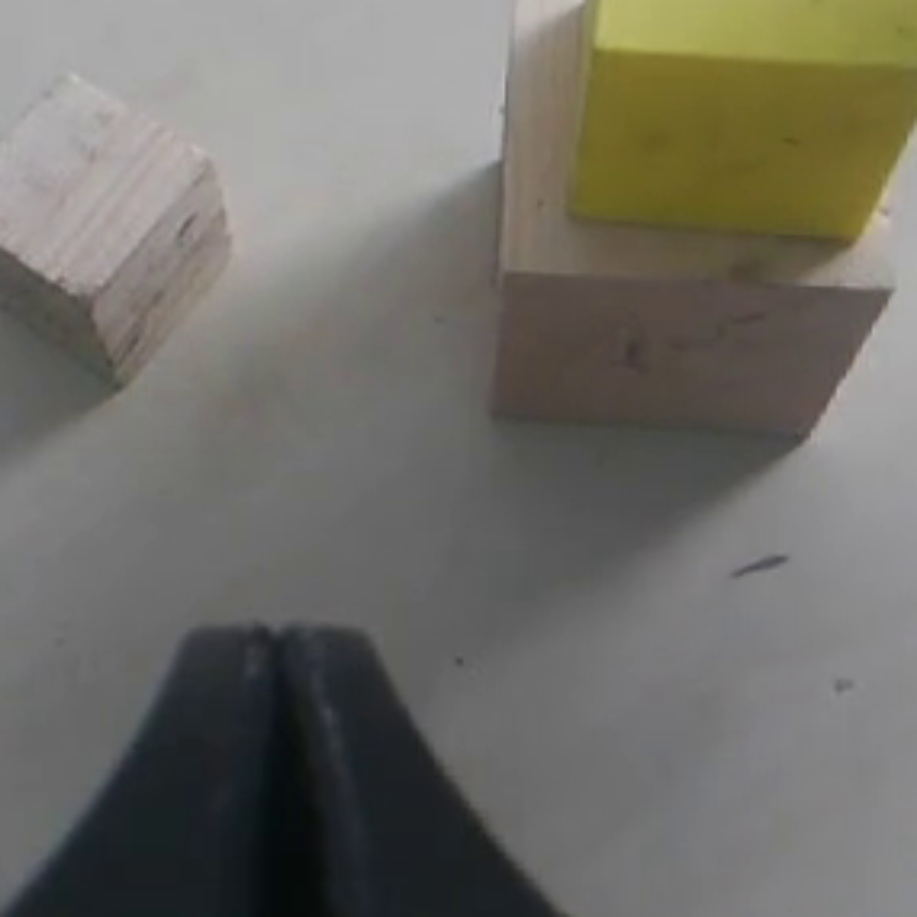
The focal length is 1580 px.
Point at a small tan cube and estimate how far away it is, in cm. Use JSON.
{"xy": [91, 226], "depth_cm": 38.4}
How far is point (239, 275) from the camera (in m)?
0.430
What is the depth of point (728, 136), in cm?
30.2
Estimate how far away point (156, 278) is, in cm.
39.9
